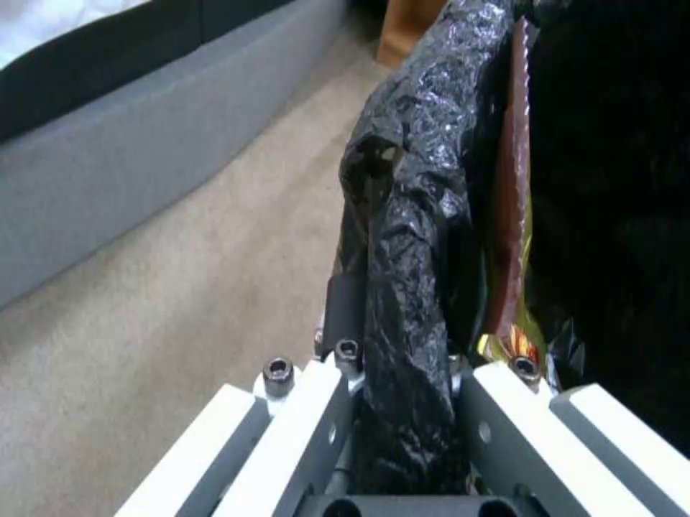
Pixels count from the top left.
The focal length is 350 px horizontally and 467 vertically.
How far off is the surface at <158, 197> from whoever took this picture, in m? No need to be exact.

Somewhere near 0.62 metres.

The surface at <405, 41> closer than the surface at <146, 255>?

No

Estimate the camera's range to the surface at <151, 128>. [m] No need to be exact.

Maybe 0.54 metres.

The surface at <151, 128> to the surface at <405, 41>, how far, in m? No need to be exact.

Estimated: 0.88 metres.

